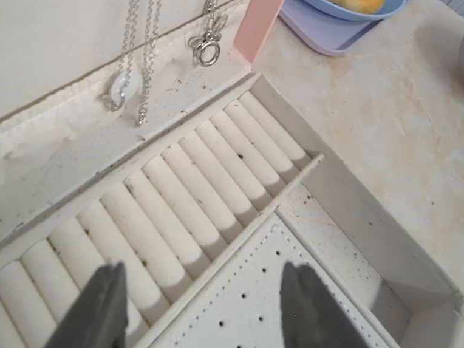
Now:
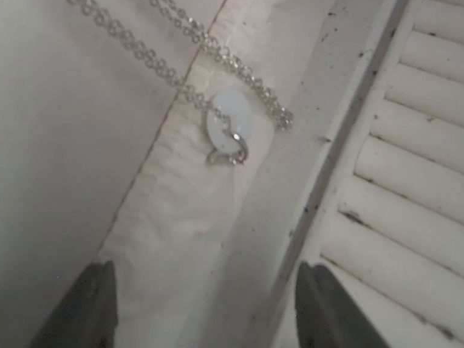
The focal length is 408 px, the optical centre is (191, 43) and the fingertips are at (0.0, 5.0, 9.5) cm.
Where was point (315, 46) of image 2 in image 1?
[159, 95]
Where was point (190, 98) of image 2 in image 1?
[124, 62]
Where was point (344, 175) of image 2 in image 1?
[134, 166]
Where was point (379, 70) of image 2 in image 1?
[183, 124]
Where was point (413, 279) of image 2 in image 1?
[143, 230]
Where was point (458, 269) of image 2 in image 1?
[165, 236]
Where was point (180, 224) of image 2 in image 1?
[65, 127]
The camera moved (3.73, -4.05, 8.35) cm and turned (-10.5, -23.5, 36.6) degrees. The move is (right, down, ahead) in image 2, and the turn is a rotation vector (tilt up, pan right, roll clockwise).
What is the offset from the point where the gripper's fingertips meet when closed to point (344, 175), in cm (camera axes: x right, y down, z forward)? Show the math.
In image 1: (134, 166)
Lens distortion: small
Without the rotation = (134, 166) rotated by (10.5, 23.5, -36.6) degrees = (357, 53)
Parallax in y = 53 - 175 = -122 px
Pixels from centre = 53 - 43 = 10 px
Depth = (focal length · move down - pixels from centre · move ahead) / parallax = (408 · (-4.05) - 10 · 8.35) / (-122) = (-1652.4 - 83.5) / (-122) = -1735.9 / (-122) = 14.2 cm
Right of the camera ≈ 5.3 cm
Down from the camera ≈ 4.3 cm
Offset = (right, down, depth) - fingertips = (5.3, 4.3, 14.2) - (0.0, 5.0, 9.5) = (5.3, -0.7, 4.7) cm
Would the fingertips close on that exact spot? no
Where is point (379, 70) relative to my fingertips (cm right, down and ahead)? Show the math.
In image 1: (183, 124)
Lens distortion: small
Without the rotation = (183, 124) rotated by (10.5, 23.5, -36.6) degrees = (378, -11)
Parallax in y = -11 - 70 = -81 px
Pixels from centre = -11 - 43 = -54 px
Depth = (focal length · move down - pixels from centre · move ahead) / parallax = (408 · (-4.05) - (-54) · 8.35) / (-81) = (-1652.4 - (-450.9)) / (-81) = -1201.5 / (-81) = 14.8 cm
Right of the camera = (x - centre x) · depth / focal length = (379 - 191) · 14.8 / 408 = 6.8 cm
Down from the camera = (y - centre y) · depth / focal length = (70 - 43) · 14.8 / 408 = 1.0 cm
Offset = (right, down, depth) - fingertips = (6.8, 1.0, 14.8) - (0.0, 5.0, 9.5) = (6.8, -4.0, 5.3) cm
Would the fingertips close on that exact spot? no
